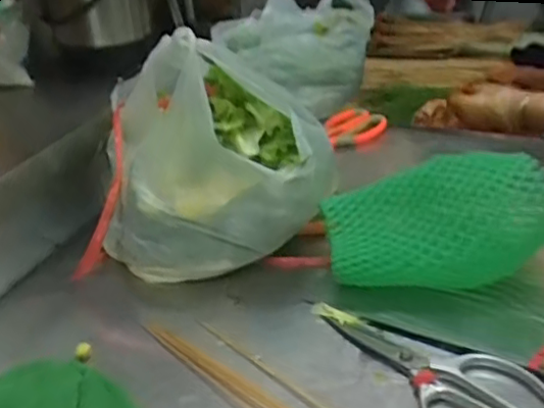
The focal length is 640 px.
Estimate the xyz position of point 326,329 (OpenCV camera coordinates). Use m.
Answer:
(0.051, 0.120, 0.608)

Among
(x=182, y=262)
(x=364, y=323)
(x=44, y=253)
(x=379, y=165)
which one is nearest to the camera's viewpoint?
(x=364, y=323)

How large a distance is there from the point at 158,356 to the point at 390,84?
3.376 feet

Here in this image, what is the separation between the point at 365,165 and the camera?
3.258 feet

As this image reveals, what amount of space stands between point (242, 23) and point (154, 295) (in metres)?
0.571

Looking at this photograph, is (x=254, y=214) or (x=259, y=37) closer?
(x=254, y=214)

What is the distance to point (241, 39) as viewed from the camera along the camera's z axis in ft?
3.502

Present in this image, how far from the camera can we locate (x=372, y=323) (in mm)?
596

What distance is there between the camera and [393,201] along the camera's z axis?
63.9 cm

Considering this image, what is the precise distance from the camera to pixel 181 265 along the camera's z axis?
67.0cm

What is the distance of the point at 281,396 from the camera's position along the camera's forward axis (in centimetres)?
53.4

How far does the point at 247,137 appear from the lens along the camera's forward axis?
673 mm

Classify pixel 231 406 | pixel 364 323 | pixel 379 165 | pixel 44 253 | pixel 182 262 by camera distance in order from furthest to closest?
1. pixel 379 165
2. pixel 44 253
3. pixel 182 262
4. pixel 364 323
5. pixel 231 406

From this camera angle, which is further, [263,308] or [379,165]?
[379,165]

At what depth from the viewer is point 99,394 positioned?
1.782 feet

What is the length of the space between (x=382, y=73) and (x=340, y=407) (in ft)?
3.369

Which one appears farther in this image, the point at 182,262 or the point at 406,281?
the point at 182,262

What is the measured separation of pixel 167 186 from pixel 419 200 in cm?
24.9

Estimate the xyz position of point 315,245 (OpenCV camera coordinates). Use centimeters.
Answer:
(5.0, 4.7, 72.9)

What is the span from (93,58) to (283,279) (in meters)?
0.556

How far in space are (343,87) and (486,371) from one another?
71.4 cm

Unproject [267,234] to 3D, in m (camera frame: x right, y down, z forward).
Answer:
(-0.004, 0.031, 0.663)

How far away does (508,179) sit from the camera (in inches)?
22.79
